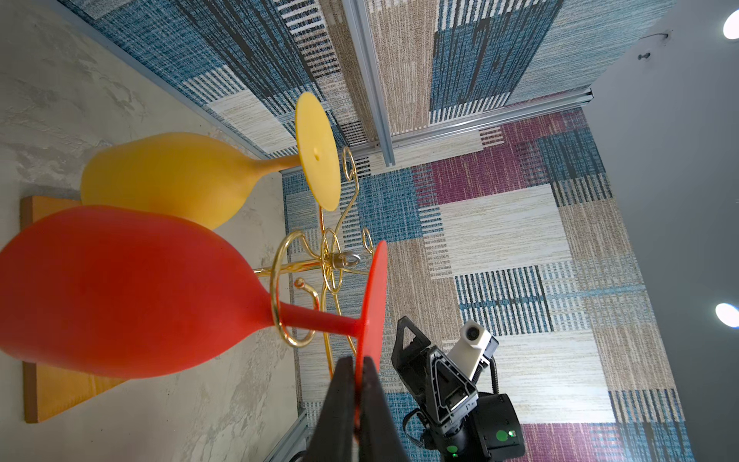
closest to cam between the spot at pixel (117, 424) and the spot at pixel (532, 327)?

The spot at pixel (117, 424) is in front.

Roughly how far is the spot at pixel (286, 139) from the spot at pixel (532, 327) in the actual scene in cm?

Estimated: 83.9 cm.

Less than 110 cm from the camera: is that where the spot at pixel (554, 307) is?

Yes.

